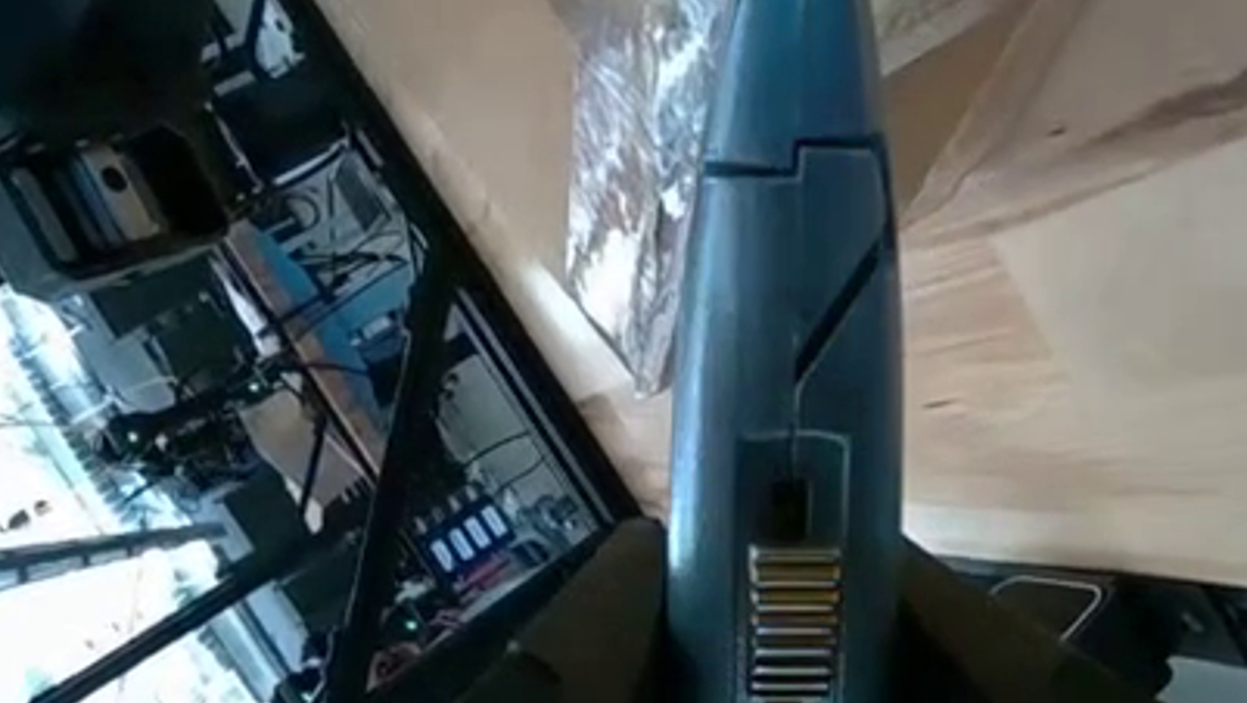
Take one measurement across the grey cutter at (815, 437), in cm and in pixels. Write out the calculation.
Physical size ≈ 1.8 cm
Edges: (673, 437), (903, 437)
Size in pixels = 903 - 673 = 230 px
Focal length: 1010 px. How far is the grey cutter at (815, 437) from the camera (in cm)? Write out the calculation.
Depth = focal length × physical size / size in pixels = 1010 × 1.8 / 230 = 7.9 cm
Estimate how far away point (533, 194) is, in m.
0.485
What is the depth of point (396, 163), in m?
0.657
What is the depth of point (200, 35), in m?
0.238
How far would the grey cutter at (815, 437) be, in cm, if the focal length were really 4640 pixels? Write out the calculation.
Depth = focal length × physical size / size in pixels = 4640 × 1.8 / 230 = 36.3 cm
